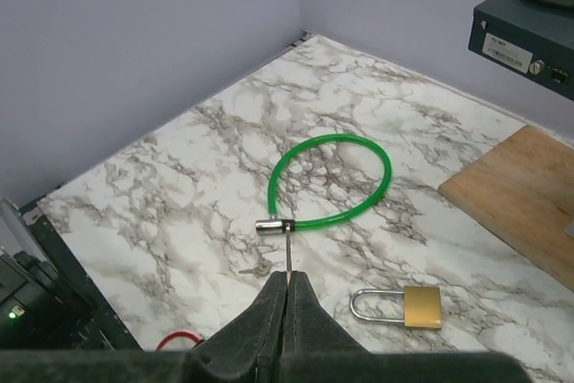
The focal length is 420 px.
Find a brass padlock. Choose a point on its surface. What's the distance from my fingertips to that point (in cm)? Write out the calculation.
Where the fingertips would meet: at (290, 281), depth ≈ 14.9 cm
Brass padlock: at (421, 298), depth ≈ 52.7 cm
Forward = object depth − fingertip depth = 52.7 − 14.9 = 37.8 cm
Right of the fingertips ≈ 15.1 cm
Down from the fingertips ≈ 7.2 cm
Total distance = √(forward² + right² + down²) = √(37.8² + 15.1² + 7.2²) = 41.3 cm
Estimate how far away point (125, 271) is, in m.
0.616
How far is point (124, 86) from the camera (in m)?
0.780
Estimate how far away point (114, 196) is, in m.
0.714
